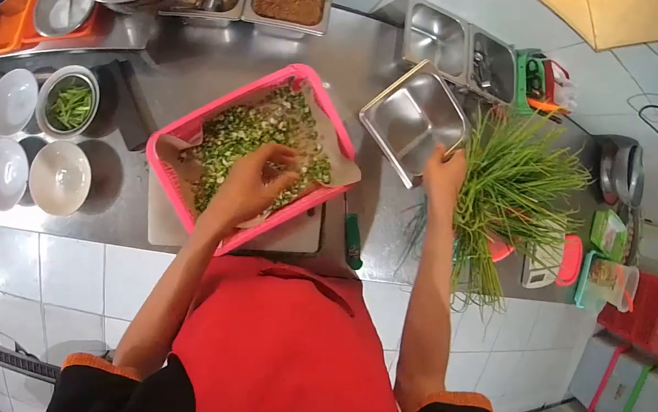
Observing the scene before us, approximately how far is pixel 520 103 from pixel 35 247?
6.900 feet

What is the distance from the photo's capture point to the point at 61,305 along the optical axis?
51.56 inches

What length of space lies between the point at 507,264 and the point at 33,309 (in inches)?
86.23

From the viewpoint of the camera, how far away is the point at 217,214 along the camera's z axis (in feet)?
1.338

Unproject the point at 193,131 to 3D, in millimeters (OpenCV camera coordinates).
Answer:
(-245, -145, 585)

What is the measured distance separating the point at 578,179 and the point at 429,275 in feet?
1.425

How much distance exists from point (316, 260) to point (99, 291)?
1.312 meters

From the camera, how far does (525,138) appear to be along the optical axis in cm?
62.7

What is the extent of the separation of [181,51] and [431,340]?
725mm

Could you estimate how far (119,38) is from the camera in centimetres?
54.8

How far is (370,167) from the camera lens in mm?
731

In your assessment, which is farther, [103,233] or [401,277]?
[401,277]

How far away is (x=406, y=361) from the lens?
0.469 metres

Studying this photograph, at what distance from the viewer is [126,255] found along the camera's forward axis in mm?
1364

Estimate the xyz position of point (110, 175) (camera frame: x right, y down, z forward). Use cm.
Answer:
(-44.1, -7.7, 59.1)

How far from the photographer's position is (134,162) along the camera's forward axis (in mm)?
600

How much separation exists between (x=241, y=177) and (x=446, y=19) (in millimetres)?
624

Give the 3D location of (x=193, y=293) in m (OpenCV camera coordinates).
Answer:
(-0.169, 0.108, 0.391)

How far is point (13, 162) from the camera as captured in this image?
1.599ft
